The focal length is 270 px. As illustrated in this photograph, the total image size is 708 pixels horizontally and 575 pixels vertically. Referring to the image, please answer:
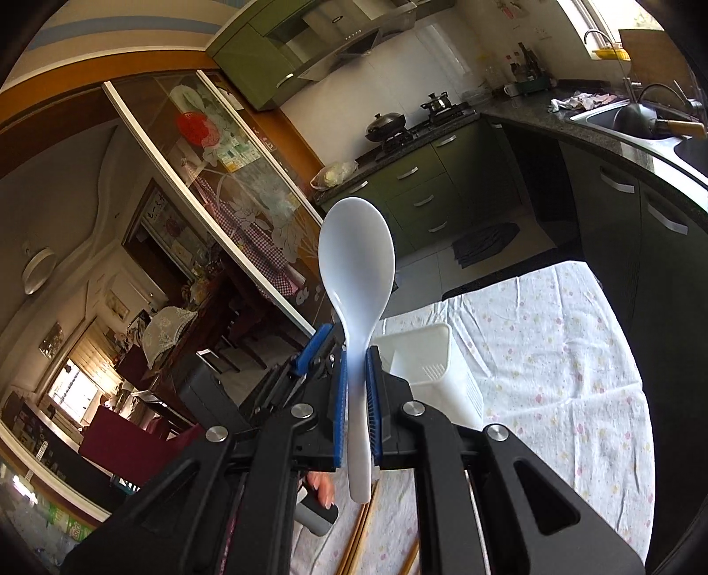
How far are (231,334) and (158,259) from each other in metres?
2.886

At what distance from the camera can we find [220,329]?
2446 mm

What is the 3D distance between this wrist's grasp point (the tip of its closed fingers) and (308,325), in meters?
1.268

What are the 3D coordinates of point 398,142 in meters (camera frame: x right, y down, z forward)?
(0.332, -1.048, 1.680)

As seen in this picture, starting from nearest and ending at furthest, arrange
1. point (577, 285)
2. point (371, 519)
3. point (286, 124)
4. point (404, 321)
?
point (371, 519)
point (577, 285)
point (404, 321)
point (286, 124)

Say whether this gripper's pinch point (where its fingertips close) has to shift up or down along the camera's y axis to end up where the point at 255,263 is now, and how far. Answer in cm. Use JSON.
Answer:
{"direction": "up", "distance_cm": 17.2}

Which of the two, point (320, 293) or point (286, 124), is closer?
point (320, 293)

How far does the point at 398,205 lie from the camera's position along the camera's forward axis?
5.883ft

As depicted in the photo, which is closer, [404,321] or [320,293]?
[404,321]

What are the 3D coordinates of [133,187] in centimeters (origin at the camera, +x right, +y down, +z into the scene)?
(-295.1, -142.7, 261.5)

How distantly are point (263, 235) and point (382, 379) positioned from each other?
1381 millimetres

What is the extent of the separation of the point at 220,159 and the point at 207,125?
10.54 inches

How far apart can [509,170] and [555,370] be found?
1.686 meters

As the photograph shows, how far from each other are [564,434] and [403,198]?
1748mm

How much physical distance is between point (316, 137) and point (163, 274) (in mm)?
3461

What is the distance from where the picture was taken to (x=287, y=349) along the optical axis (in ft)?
7.468

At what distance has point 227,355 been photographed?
301.0cm

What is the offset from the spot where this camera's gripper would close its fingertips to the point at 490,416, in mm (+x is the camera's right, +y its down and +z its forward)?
(174, 120, 158)

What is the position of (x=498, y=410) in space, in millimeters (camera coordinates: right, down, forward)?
(185, 149, 285)

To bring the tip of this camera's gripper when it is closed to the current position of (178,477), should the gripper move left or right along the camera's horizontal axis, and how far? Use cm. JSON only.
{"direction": "left", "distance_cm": 4.6}

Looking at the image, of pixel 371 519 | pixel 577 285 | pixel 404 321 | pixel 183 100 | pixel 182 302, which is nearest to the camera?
pixel 371 519

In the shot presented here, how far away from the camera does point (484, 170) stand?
4.936 feet

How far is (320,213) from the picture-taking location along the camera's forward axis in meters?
1.905

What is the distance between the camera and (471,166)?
1.502 meters

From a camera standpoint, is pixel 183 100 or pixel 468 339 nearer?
pixel 468 339

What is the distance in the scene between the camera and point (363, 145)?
204.9 centimetres

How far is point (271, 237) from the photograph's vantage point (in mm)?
1403
